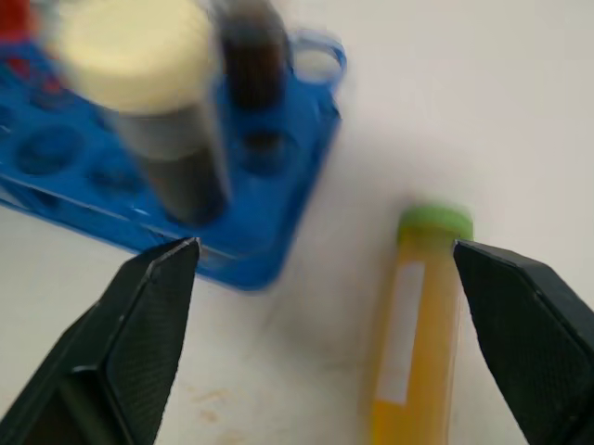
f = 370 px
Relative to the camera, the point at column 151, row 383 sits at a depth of 6.7 cm.
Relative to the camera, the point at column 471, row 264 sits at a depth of 9.2 cm.
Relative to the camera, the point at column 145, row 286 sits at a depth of 6.8 cm.
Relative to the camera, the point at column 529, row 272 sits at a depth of 7.2 cm.
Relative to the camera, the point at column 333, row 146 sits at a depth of 21.4 cm.
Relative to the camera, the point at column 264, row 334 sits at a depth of 17.1 cm.
